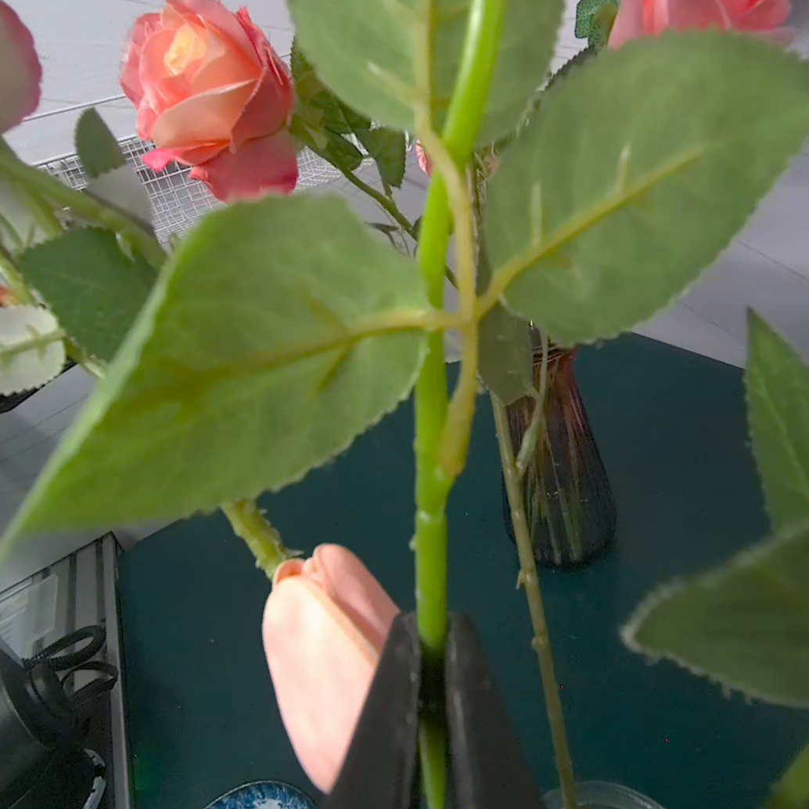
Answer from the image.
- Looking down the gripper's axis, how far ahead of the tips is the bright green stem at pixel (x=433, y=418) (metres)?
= 0.007
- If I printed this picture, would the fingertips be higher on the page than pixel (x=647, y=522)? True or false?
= False
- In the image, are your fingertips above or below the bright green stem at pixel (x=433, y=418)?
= Below
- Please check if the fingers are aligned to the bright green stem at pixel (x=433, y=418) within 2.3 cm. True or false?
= False
